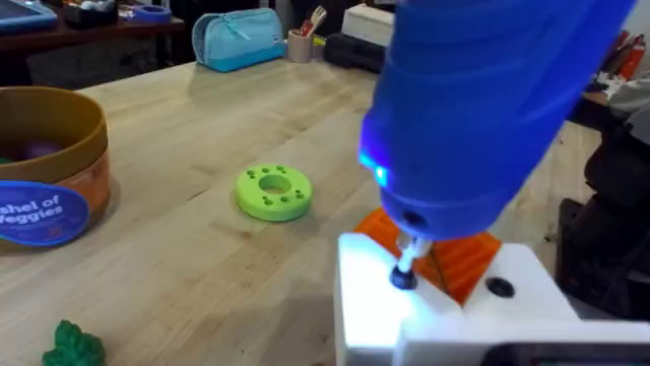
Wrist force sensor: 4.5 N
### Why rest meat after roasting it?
Resting lets the juices settle back into the meat so fewer run out when it is cut.

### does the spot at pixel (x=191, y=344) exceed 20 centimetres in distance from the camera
Yes

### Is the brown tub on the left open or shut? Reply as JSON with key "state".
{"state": "open"}

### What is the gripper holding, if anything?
Nothing that can be seen

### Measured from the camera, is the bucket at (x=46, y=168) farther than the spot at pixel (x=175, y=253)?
No

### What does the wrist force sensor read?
4.5 N

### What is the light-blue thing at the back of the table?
It looks like a soft zippered pouch or pencil case.

